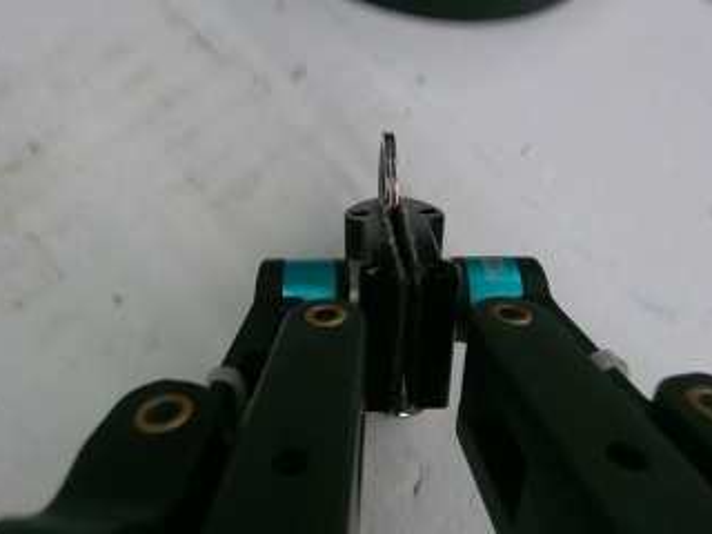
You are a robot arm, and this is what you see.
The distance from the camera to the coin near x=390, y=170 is 106 mm.
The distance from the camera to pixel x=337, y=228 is 127 mm.
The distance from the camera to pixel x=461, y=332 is 90 mm.
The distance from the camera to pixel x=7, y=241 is 114 mm.
